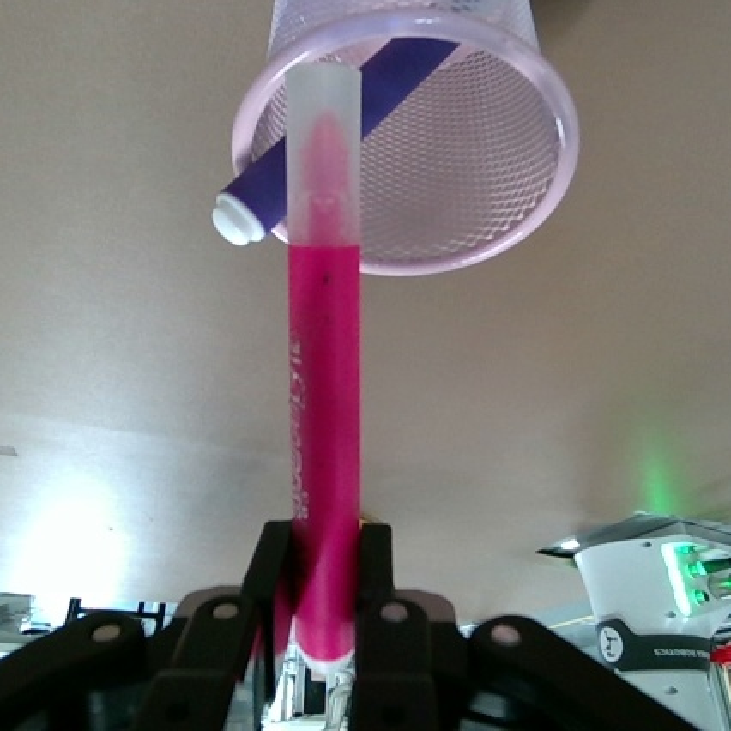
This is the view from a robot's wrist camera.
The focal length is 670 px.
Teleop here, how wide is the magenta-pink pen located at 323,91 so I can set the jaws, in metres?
Roughly 0.014 m.
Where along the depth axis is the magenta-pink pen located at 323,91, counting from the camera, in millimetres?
Roughly 126 mm.
